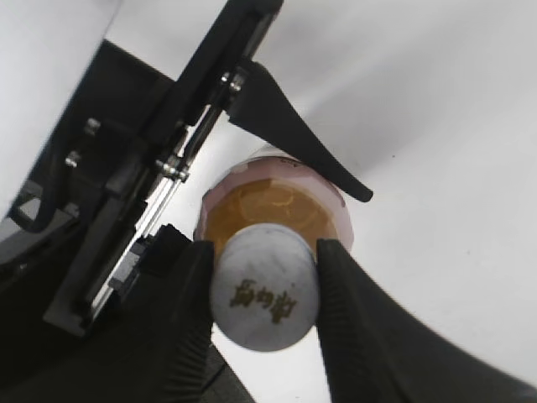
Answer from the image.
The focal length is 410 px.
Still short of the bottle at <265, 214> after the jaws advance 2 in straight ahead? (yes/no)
No

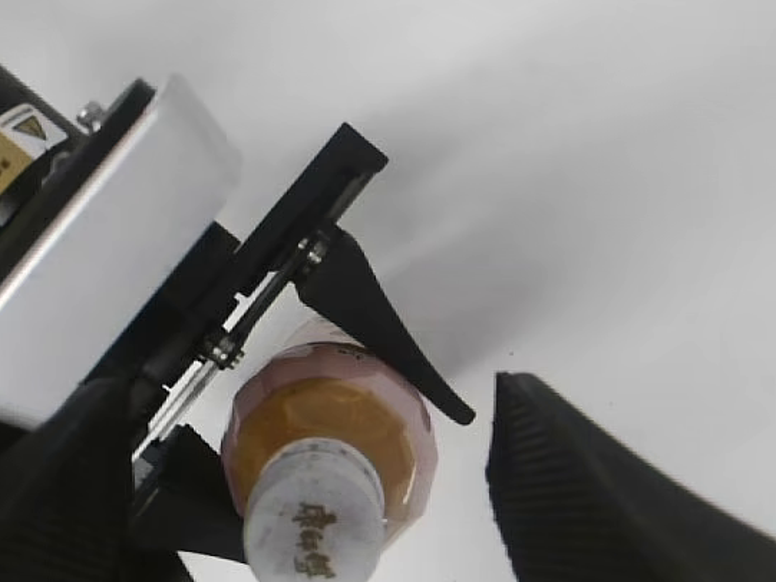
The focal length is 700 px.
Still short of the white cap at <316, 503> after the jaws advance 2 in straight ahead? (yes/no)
No

